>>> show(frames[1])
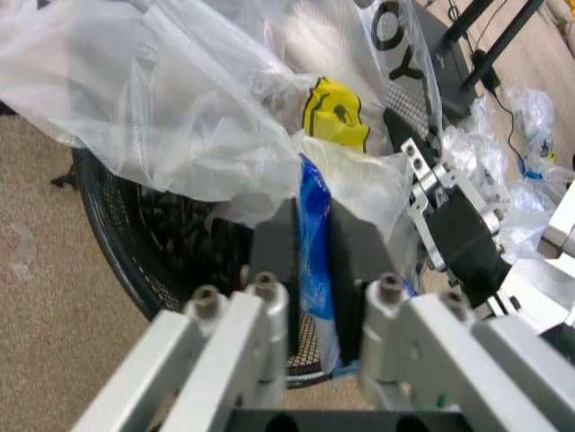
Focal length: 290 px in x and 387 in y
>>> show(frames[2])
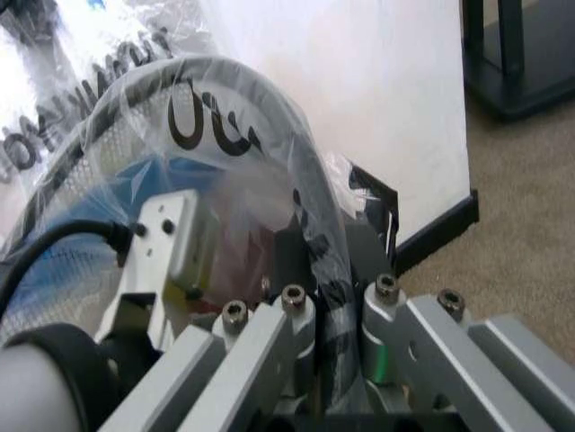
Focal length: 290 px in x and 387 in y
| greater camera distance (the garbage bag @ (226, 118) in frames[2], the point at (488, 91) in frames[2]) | point at (488, 91) in frames[2] |
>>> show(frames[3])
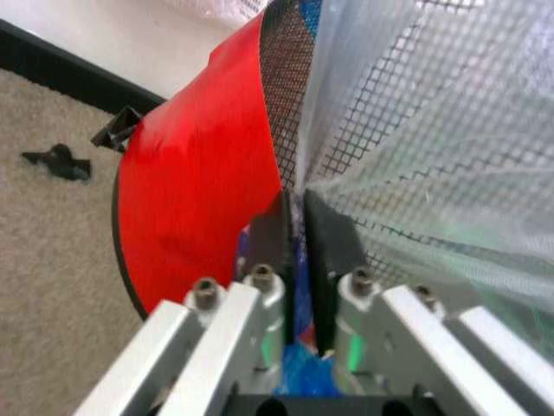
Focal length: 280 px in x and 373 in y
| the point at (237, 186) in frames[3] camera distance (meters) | 0.149 |
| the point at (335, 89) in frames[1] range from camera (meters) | 0.230 |
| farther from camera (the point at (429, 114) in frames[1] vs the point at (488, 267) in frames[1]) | point at (429, 114) in frames[1] |
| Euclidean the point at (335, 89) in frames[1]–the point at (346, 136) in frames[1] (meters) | 0.029 |
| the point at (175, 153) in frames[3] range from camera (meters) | 0.171 |
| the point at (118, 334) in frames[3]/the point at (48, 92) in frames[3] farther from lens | point at (48, 92) in frames[3] |
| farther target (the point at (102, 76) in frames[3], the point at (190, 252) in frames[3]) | point at (102, 76) in frames[3] |
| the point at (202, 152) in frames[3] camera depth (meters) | 0.159 |
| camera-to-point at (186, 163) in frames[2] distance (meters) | 0.160 |
